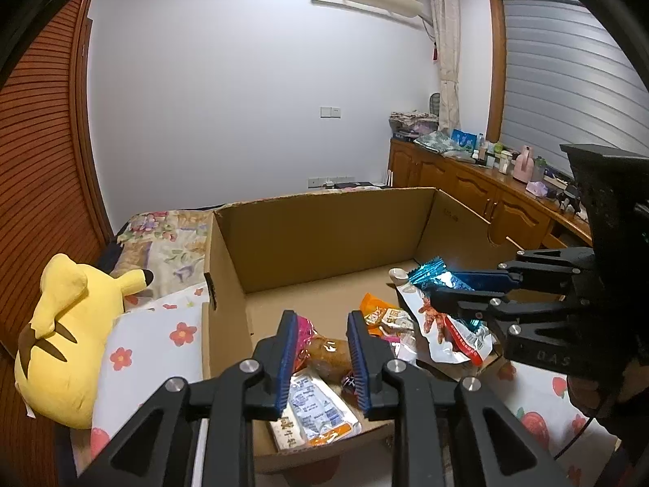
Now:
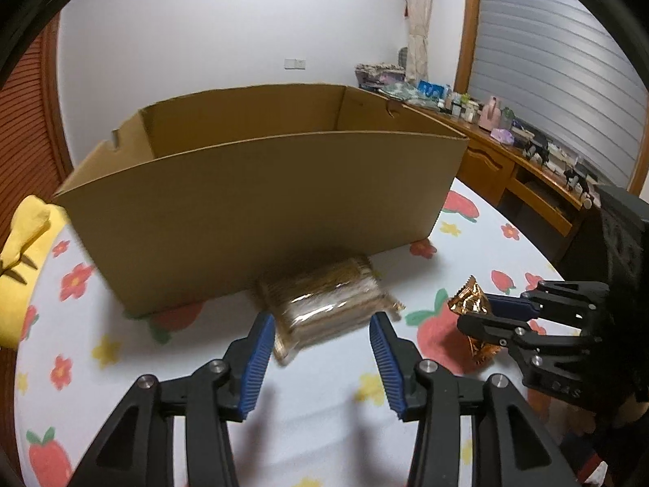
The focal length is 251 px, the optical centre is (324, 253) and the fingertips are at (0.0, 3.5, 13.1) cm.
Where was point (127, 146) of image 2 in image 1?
[220, 291]
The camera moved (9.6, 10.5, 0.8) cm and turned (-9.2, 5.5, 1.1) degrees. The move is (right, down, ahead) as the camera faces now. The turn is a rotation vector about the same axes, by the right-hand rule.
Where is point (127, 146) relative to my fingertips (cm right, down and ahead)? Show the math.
Match in image 1: (220, 291)
Lens distortion: too large to triangulate
Depth by eye ≈ 18.0 cm
Right of the camera ≈ -20.1 cm
Down from the camera ≈ -11.0 cm
Offset = (right, down, depth) - fingertips = (-20.1, -11.0, 18.0) - (0.0, 3.5, 13.1) = (-20.1, -14.5, 4.9) cm
Is that point where the fingertips would close? no
